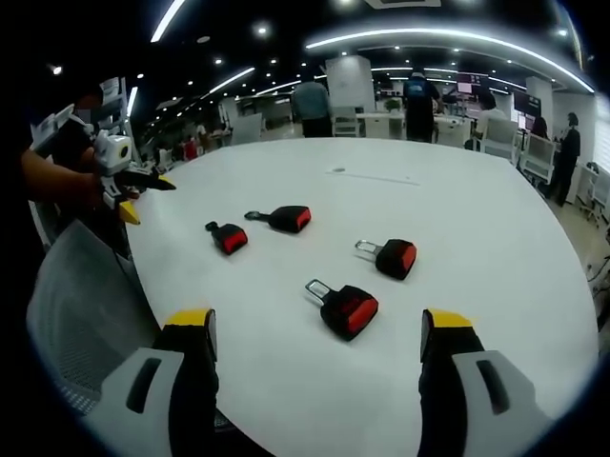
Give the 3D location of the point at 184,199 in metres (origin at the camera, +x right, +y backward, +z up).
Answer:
(-0.496, -0.680, 0.102)

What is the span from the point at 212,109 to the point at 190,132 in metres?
0.88

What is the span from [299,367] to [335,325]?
0.198 ft

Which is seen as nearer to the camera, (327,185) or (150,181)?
(150,181)

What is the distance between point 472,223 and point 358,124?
2.86 m

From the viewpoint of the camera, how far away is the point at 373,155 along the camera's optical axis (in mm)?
796

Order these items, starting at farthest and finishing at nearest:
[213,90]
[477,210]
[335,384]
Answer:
[213,90], [477,210], [335,384]

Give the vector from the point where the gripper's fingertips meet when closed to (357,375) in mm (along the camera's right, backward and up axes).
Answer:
(42, -27, -85)

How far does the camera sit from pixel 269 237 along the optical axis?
379mm

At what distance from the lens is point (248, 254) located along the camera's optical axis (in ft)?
1.12

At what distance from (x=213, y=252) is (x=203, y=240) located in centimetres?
6.8

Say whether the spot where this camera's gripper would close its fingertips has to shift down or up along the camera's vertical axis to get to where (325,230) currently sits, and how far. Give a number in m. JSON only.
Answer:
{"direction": "up", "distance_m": 0.052}

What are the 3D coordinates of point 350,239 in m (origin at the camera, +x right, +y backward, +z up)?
(0.068, -0.343, -0.024)

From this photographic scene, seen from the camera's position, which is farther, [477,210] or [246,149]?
[246,149]

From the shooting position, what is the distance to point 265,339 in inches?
7.94

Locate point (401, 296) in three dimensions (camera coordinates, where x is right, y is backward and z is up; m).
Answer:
(0.116, -0.227, -0.090)

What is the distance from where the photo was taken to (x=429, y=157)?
0.75 meters

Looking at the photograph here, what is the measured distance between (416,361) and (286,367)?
0.14 m

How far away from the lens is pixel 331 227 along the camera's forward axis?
384 mm

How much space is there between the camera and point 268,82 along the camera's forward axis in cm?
446.4

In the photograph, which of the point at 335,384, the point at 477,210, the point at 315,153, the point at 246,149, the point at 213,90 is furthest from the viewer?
the point at 213,90

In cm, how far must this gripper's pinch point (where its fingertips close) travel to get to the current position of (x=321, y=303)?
12.0

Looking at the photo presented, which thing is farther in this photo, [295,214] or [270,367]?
[295,214]

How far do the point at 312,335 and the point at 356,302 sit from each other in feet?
0.21

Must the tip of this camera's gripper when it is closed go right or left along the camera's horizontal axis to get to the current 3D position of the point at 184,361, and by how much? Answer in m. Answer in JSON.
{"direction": "left", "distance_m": 0.056}

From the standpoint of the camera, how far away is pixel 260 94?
458.7 cm

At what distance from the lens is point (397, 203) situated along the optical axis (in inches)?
16.93
